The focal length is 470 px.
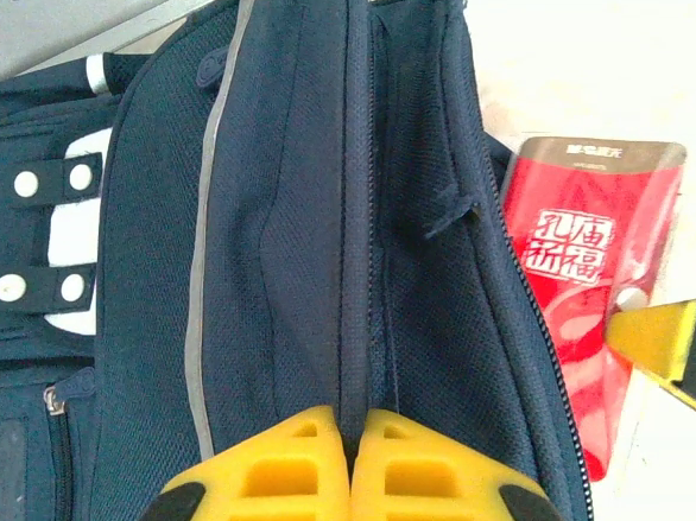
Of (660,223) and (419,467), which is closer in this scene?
(419,467)

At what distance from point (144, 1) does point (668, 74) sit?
17.93 inches

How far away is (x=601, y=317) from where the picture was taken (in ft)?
0.72

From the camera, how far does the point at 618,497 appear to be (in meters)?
0.31

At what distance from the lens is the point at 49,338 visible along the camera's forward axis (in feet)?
0.93

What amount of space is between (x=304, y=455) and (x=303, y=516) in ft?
0.04

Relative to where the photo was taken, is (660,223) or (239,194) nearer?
(239,194)

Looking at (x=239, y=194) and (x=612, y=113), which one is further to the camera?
(x=612, y=113)

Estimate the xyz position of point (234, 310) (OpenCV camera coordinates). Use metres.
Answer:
(-0.036, 0.016, 0.148)

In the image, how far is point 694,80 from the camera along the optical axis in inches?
15.56

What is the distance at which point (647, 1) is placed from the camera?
41.3cm

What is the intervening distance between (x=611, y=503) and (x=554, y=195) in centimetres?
22.4

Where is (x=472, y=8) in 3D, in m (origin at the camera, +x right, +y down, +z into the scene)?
(0.108, -0.219, 0.406)

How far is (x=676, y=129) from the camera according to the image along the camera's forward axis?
38.3cm

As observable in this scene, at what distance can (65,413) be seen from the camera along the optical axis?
0.928ft

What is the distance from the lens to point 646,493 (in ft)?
1.03

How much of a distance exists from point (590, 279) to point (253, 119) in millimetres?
172
